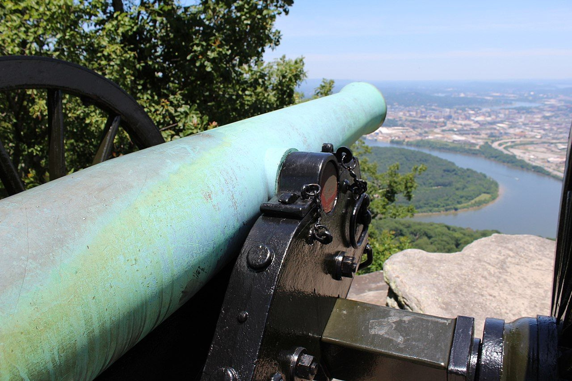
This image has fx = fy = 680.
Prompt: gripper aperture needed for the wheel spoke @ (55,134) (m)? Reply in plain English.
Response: Just about 0.05m.

